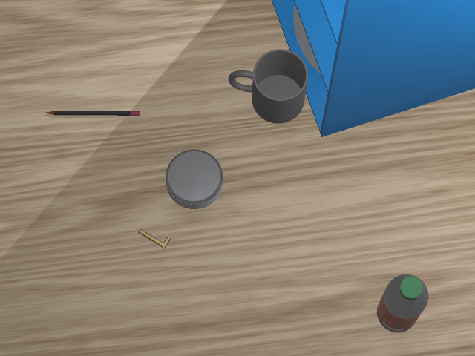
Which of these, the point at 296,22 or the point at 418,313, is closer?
the point at 418,313

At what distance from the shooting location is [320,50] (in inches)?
81.87

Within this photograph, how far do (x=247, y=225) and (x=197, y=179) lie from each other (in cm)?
10.3

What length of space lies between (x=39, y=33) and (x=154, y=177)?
0.966ft

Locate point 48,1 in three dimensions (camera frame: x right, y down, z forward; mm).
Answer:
(-293, -274, 2298)

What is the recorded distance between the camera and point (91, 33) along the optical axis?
228.4 cm

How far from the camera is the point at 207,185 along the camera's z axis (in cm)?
218.1

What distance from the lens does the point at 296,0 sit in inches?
82.70

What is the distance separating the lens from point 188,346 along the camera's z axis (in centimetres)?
214.8

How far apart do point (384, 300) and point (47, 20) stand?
27.00 inches

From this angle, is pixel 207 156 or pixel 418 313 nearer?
pixel 418 313

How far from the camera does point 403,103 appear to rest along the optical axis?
87.11 inches

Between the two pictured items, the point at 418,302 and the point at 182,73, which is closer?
the point at 418,302

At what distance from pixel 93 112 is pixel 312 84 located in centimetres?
33.5

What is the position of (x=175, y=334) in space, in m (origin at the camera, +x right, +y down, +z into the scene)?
(-0.090, 0.227, 2.153)

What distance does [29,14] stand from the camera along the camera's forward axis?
2292 mm

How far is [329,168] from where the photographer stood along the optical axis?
2.226 metres
